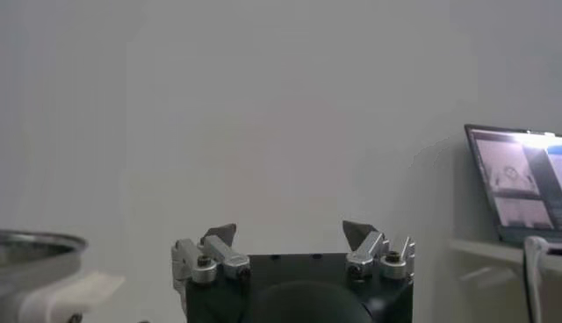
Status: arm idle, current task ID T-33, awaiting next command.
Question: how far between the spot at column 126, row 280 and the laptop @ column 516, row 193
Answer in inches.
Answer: roughly 31.5 inches

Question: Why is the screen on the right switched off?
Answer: The screen on the right is actually lit up, not switched off.

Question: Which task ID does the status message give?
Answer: The status message gives the task ID as T-33.

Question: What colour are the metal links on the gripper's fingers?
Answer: Silver grey

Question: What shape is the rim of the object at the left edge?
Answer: Rounded, like an oval

